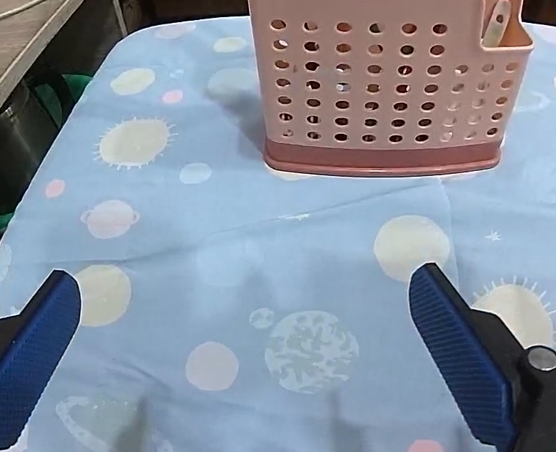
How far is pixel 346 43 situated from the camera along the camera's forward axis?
0.238 metres

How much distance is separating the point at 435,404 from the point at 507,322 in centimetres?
6.7

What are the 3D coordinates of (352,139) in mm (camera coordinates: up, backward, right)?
(58, -293, 51)

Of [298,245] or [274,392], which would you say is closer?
[274,392]

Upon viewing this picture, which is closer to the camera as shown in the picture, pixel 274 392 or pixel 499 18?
pixel 274 392

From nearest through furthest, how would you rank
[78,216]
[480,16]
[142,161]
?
[480,16] < [78,216] < [142,161]

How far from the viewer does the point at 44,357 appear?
0.090 m

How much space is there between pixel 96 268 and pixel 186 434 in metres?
0.127

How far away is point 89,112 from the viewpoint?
377 mm

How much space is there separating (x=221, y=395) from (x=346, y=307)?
0.088 meters

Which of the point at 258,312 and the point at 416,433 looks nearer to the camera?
the point at 416,433

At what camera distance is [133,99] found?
1.261 feet

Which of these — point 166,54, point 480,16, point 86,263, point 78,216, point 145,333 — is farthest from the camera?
point 166,54

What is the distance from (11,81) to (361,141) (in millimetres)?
305

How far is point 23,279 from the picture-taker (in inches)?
10.71

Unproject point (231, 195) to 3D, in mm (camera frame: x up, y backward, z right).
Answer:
(21, -310, -33)

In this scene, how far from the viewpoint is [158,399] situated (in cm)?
22.8

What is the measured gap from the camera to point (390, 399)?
0.222 m

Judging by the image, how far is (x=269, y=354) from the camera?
243 millimetres

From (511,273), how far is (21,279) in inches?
12.98

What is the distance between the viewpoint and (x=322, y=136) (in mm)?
295

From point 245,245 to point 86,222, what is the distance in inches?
4.72

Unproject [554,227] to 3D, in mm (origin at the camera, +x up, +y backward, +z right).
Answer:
(-10, -271, 197)
